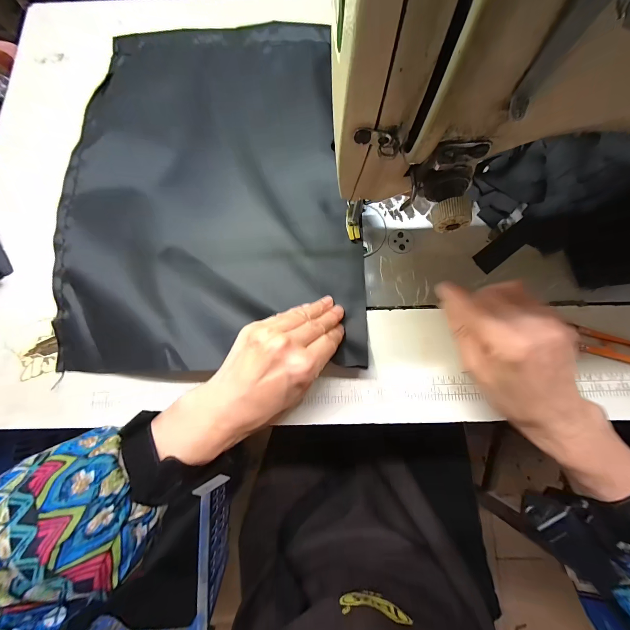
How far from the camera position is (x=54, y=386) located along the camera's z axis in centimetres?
26.7

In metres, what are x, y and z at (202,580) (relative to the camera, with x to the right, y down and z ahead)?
(-0.178, 0.423, 0.436)

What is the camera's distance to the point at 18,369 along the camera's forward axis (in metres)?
0.274

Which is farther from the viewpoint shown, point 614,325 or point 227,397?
point 614,325

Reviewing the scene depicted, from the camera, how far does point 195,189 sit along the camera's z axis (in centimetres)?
30.1

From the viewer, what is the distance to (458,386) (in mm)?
263

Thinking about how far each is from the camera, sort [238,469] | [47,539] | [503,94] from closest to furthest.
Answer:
[503,94] < [47,539] < [238,469]

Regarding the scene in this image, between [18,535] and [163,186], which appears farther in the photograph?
[163,186]

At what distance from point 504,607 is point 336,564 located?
37.01 inches

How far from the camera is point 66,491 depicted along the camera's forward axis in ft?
0.570

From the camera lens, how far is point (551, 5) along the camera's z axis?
8.2 cm

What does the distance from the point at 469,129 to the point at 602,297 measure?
0.279 meters

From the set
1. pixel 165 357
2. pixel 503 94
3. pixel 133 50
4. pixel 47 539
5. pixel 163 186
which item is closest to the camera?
pixel 503 94

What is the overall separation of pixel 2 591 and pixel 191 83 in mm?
467

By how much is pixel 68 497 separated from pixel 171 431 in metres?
0.065

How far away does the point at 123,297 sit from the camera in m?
0.262

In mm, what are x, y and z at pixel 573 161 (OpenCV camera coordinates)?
(267, -158, 283)

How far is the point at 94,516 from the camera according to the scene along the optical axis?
170 mm

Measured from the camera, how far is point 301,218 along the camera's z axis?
11.72 inches

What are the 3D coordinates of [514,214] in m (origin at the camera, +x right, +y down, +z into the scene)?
(0.214, -0.107, 0.294)

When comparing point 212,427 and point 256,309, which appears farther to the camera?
point 256,309

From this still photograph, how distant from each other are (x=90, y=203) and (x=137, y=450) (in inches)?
10.19

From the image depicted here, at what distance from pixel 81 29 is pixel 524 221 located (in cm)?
58.9
